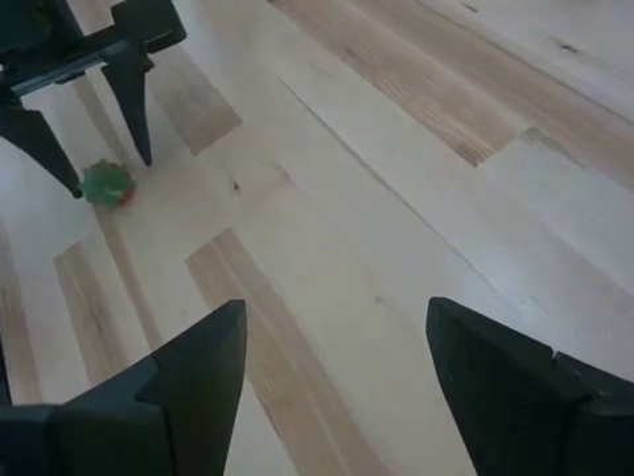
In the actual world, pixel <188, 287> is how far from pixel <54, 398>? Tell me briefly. 0.108 metres
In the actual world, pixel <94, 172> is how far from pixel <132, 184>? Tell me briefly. 0.028 metres
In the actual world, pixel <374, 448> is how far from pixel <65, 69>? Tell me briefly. 0.305 metres
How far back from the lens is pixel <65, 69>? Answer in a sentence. It's about 0.286 metres away.
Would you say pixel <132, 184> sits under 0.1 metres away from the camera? No.
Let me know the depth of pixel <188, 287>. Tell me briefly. About 0.273 metres.
